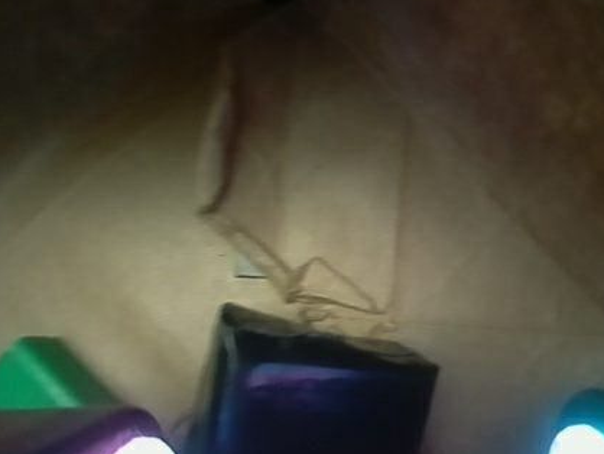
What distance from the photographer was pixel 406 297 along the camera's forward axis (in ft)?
0.36

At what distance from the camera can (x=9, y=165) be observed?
0.12 m

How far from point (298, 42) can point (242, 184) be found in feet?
0.13

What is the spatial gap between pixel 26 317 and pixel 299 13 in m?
0.10

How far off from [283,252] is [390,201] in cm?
2.8

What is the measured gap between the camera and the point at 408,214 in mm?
114

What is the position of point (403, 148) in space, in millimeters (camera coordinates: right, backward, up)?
(25, -117, 19)

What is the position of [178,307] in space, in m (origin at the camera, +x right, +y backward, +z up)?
(-0.030, -0.115, -0.019)

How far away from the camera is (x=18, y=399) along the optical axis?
0.348 ft

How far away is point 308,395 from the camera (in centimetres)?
8.1

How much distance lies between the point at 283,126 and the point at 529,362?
0.268 ft

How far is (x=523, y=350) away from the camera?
4.15 inches

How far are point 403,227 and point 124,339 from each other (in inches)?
2.83

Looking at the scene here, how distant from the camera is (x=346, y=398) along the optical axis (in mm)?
81

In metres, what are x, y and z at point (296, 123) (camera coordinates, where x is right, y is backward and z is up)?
(-0.001, -0.120, 0.025)

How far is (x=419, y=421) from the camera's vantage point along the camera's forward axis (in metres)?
0.08

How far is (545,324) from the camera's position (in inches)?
4.18

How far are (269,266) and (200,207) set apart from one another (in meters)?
0.02
